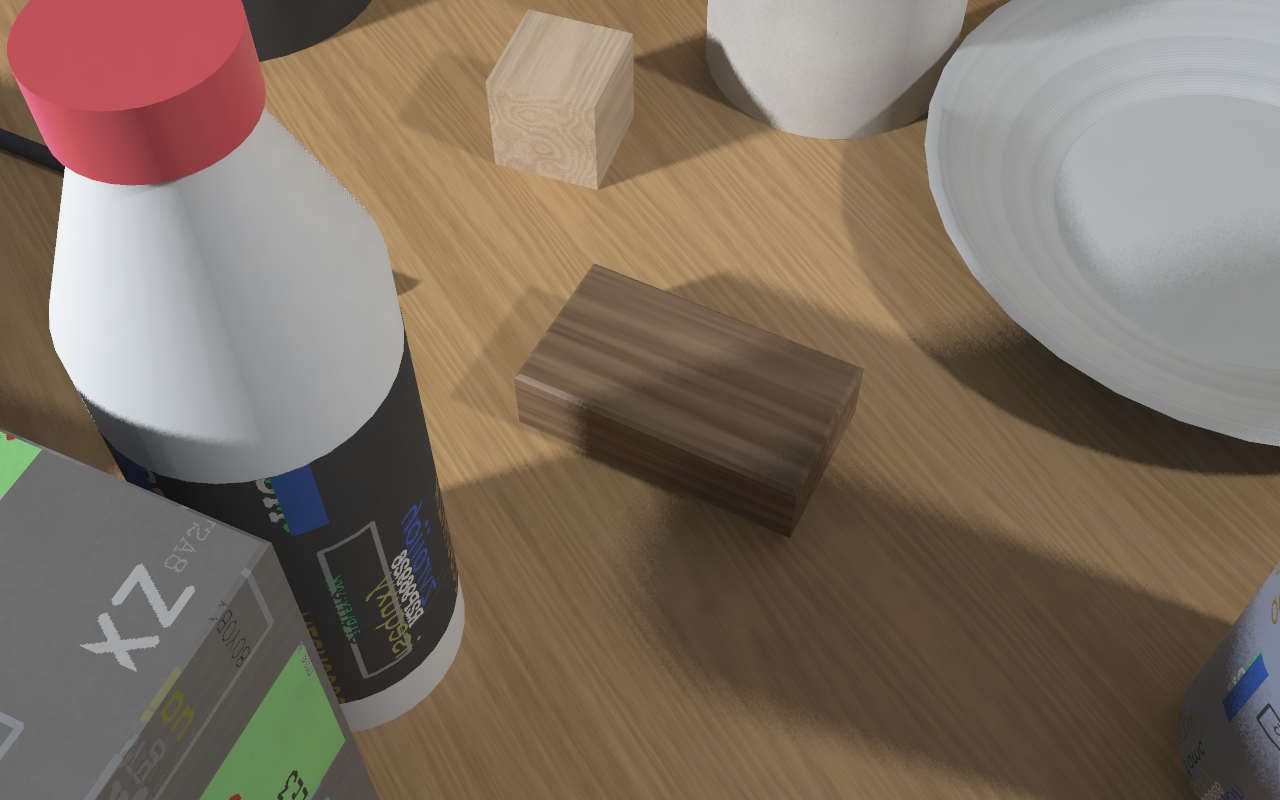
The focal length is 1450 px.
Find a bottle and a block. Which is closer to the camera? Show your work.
Bottle: pixel (242, 328), depth: about 20.7 cm
Block: pixel (561, 98), depth: about 37.7 cm
Compare the depths: 20.7 < 37.7
Answer: bottle
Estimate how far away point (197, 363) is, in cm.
20.8
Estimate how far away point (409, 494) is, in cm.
26.0
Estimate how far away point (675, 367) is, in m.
0.339
